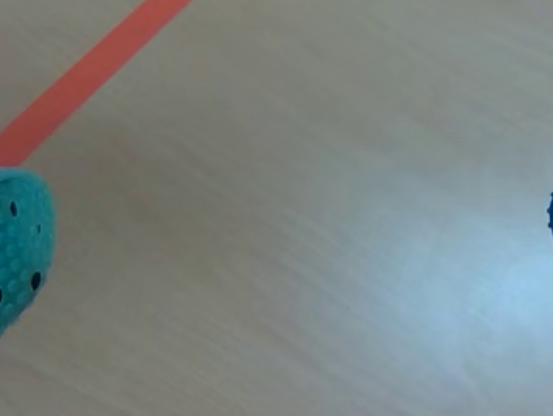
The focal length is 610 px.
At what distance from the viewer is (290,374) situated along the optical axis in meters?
0.277

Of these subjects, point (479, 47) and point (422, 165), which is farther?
point (479, 47)

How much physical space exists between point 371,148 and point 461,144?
51mm

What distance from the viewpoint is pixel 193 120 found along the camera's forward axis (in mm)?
326

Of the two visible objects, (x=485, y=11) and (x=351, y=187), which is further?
(x=485, y=11)

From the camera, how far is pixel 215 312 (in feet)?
0.943

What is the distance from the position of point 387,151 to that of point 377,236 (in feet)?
0.159

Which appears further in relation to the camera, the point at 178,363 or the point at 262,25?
the point at 262,25

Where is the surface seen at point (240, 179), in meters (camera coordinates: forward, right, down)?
(0.314, -0.017, -0.014)

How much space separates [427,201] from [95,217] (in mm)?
164

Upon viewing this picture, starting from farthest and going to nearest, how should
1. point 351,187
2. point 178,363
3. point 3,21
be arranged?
point 3,21, point 351,187, point 178,363

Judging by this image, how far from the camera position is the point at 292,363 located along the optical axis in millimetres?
278

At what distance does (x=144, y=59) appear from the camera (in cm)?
34.0

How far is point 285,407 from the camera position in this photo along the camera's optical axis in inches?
10.67

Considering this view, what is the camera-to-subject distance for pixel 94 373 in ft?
0.908

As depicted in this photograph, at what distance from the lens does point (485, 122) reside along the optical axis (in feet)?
1.080

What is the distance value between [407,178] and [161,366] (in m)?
0.150

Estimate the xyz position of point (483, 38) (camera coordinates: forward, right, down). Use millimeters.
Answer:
(352, 125, -103)

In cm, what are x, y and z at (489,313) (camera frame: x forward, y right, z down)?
(28.7, 10.3, 5.2)

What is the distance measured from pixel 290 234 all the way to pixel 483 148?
0.117 metres

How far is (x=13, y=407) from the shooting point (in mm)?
271

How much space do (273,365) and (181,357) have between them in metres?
0.040

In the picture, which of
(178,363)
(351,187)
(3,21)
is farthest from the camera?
(3,21)
